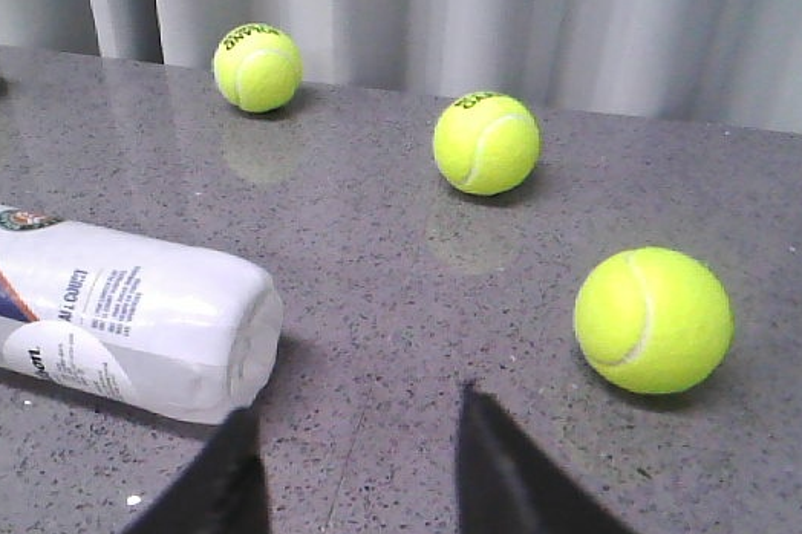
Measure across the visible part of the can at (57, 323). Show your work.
Actual size ≈ 6.8 cm
Edge pixels: (46, 379), (80, 222)
Size in pixels = √((80 - 46)² + (379 - 222)²) = 161 px
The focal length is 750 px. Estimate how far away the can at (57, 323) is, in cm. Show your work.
Depth = focal length × actual size / size in pixels = 750 × 6.8 / 161 = 31.7 cm
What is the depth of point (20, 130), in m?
0.574
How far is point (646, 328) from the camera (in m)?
0.320
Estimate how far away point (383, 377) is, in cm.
35.6
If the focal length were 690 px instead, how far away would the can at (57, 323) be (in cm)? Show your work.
Depth = focal length × actual size / size in pixels = 690 × 6.8 / 161 = 29.1 cm
